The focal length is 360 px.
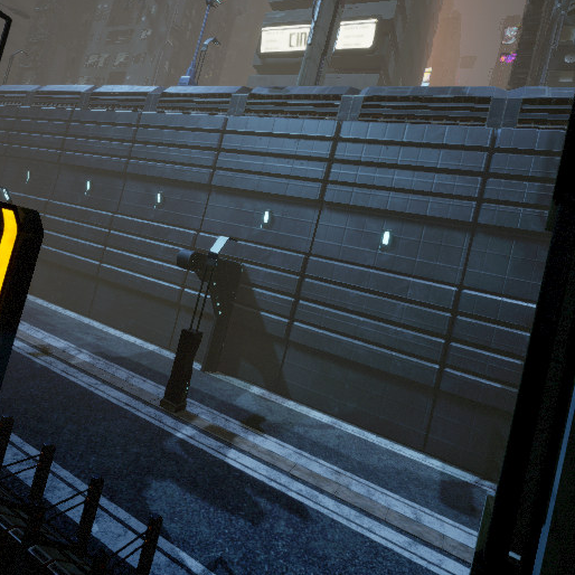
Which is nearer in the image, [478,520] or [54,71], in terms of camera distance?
[478,520]

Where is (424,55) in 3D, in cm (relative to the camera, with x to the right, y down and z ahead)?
(1553, -2632, 3834)

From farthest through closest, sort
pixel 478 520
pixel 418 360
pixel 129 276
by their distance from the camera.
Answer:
pixel 129 276
pixel 418 360
pixel 478 520

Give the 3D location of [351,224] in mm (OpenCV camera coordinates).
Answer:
(2661, -2632, 14502)

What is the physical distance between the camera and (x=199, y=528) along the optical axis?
6.94m

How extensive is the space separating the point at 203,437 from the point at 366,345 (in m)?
6.67

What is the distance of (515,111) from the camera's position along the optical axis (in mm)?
12455

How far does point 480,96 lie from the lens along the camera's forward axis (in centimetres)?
1306

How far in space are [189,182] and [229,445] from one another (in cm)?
1289

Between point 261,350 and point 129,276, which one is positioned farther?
point 129,276

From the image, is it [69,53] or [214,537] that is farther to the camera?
[69,53]

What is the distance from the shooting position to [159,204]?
1895 cm

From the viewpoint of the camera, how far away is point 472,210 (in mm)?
12459

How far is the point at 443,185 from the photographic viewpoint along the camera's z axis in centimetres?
1292

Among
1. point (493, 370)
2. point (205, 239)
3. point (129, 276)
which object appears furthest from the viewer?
point (129, 276)

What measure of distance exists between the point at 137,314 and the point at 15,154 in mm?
16006

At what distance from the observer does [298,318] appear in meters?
15.0

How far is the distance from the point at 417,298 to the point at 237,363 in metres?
8.22

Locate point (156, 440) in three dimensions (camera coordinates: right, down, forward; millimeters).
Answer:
(-3347, 3871, 9564)

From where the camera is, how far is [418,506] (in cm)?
943

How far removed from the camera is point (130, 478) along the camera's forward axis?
787cm

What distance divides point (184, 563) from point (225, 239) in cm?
814

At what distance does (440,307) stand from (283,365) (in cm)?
669
